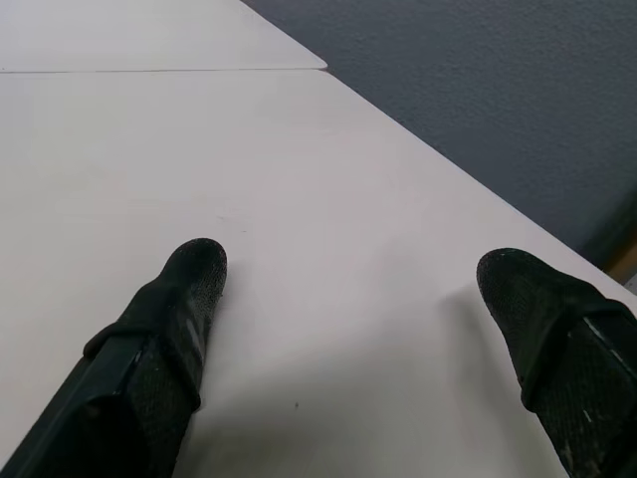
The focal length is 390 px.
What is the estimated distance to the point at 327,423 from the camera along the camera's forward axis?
0.287 ft

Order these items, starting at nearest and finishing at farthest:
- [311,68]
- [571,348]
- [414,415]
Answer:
[571,348], [414,415], [311,68]

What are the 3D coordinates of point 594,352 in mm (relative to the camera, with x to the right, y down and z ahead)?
(45, 18, 61)

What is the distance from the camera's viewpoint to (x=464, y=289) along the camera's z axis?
0.417ft

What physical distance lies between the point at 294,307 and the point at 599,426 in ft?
0.235

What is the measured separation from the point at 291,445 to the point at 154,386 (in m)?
0.035

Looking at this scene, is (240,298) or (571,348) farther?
(240,298)

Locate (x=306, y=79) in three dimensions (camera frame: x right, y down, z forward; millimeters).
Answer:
(-5, -109, 265)

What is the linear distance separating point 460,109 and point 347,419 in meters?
0.453

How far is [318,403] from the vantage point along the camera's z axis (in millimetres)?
91

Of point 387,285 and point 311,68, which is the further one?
point 311,68

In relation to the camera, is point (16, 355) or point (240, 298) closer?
point (16, 355)

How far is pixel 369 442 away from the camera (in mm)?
85

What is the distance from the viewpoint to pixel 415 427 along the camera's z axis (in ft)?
0.293

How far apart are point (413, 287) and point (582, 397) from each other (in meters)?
0.063

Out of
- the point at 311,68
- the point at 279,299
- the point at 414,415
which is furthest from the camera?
the point at 311,68

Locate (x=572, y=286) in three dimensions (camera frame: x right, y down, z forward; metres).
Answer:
(0.048, 0.009, 0.072)

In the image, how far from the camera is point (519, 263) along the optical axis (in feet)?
0.289

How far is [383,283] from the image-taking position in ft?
0.407

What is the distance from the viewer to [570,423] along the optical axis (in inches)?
2.63

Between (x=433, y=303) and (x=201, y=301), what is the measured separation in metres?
0.072

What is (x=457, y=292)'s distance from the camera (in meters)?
0.126
